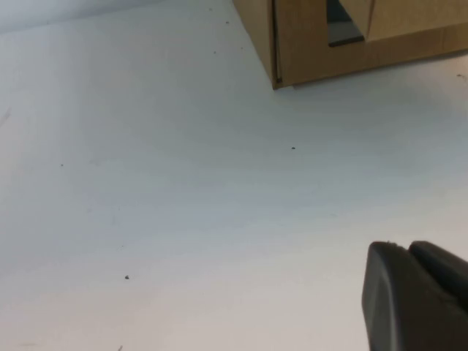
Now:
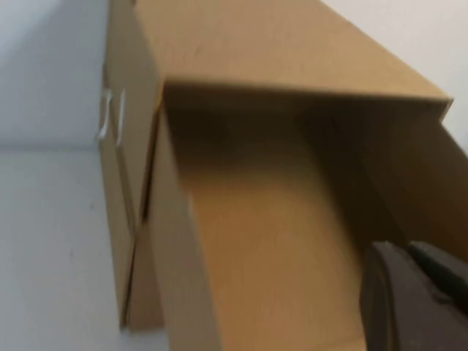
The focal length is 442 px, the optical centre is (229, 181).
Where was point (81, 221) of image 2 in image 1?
[222, 31]
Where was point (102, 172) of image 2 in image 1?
out of view
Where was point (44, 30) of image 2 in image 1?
out of view
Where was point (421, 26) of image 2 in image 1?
out of view
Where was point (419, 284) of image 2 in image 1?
on the gripper
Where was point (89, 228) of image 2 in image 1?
[231, 35]
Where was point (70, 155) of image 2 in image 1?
out of view
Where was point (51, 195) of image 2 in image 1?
[190, 21]
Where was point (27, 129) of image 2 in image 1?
out of view
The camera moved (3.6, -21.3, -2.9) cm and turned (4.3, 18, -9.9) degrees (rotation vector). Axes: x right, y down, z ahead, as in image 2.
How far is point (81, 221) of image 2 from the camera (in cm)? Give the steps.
Match in image 1: (222, 31)
Lens distortion: small
Without the rotation = (222, 31) rotated by (-4.3, -18, 9.9) degrees = (105, 50)
Parallax in y = 50 - 221 = -171 px
Pixels from centre = 50 - 181 = -131 px
Depth = (focal length * move down - pixels from centre * move ahead) / parallax = (442 * (-21.3) - (-131) * (-2.9)) / (-171) = (-9414.6 - 379.9) / (-171) = -9794.5 / (-171) = 57.3 cm
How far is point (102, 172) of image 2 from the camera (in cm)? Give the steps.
Match in image 1: out of view, so can't triangulate
Depth by eye: about 65.2 cm
